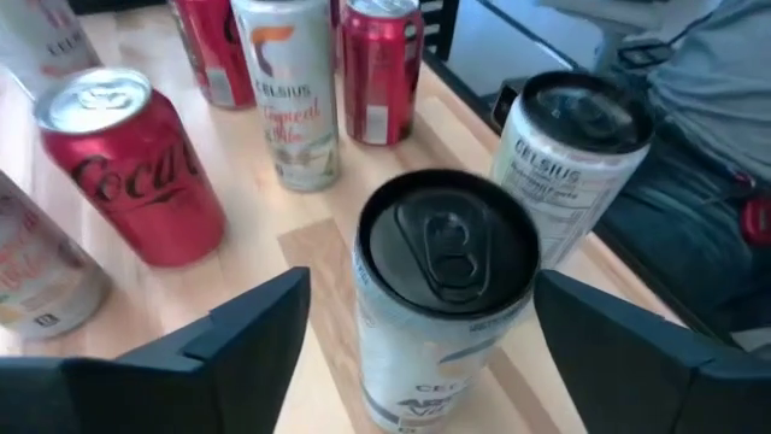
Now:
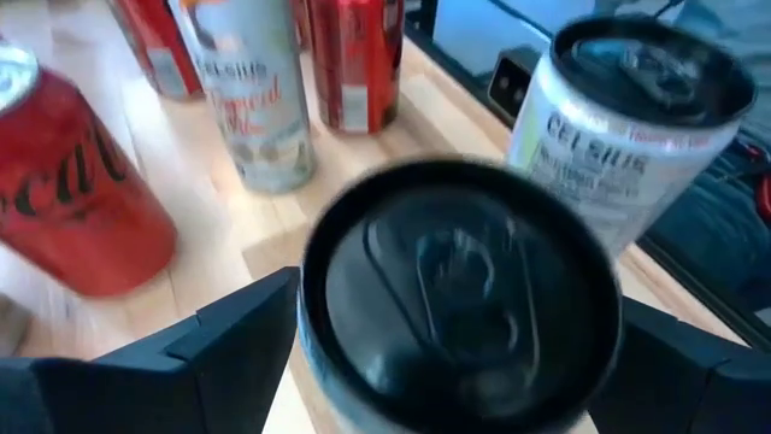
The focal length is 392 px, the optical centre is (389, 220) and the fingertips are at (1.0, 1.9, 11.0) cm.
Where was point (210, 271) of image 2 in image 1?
[250, 252]
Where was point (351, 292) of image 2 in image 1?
[384, 245]
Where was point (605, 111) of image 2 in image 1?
[552, 139]
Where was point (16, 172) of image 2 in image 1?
[129, 165]
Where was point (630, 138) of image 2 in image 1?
[568, 158]
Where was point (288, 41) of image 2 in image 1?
[328, 71]
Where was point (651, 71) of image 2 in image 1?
[588, 112]
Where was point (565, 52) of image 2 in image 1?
[531, 97]
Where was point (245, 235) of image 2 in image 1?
[280, 224]
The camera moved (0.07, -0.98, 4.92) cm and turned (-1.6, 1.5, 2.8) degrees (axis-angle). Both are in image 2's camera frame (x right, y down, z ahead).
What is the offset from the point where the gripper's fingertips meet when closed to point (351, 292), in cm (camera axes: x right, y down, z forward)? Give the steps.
In image 1: (384, 245)
Lens distortion: small
Without the rotation = (384, 245) rotated by (1.6, -1.5, -2.8) degrees = (375, 235)
Disparity in y = 235 − 292 = -57 px
Pixels from centre = 235 − 220 = 15 px
Depth = (focal length × move down − pixels from centre × move ahead) / disparity = (392 × (-0.98) − 15 × 4.92) / (-57) = (-384.16 − 73.8) / (-57) = -457.96 / (-57) = 8.0 cm
Right of the camera = (x − centre x) × depth / focal length = (351 − 389) × 8.0 / 392 = -0.8 cm
Down from the camera = (y − centre y) × depth / focal length = (292 − 220) × 8.0 / 392 = 1.5 cm
Offset = (right, down, depth) − fingertips = (-0.8, 1.5, 8.0) − (1.0, 1.9, 11.0) = (-1.8, -0.4, -3.0) cm
Is that point where the fingertips would close? maybe
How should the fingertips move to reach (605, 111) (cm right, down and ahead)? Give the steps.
In image 1: (552, 139)
Lens distortion: small
Without the rotation = (552, 139) rotated by (1.6, -1.5, -2.8) degrees = (537, 121)
Disparity in x = 537 − 605 = -68 px
Pixels from centre = 537 − 389 = 148 px
Depth = (focal length × move right − pixels from centre × move ahead) / disparity = (392 × 0.07 − 148 × 4.92) / (-68) = (27.44 − 728.16) / (-68) = -700.72 / (-68) = 10.3 cm
Right of the camera = (x − centre x) × depth / focal length = (605 − 389) × 10.3 / 392 = 5.7 cm
Down from the camera = (y − centre y) × depth / focal length = (111 − 220) × 10.3 / 392 = -2.9 cm
Offset = (right, down, depth) − fingertips = (5.7, -2.9, 10.3) − (1.0, 1.9, 11.0) = (4.7, -4.8, -0.7) cm
Is that point where the fingertips would close? no
